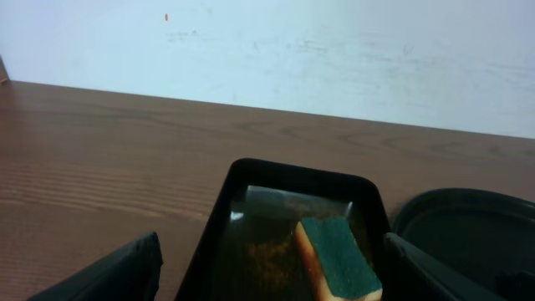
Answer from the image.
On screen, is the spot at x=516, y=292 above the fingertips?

no

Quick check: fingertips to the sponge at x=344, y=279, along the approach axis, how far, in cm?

9.2 centimeters

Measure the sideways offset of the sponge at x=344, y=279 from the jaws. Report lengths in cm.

right by 6.7 centimeters

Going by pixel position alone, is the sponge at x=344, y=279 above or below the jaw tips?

below

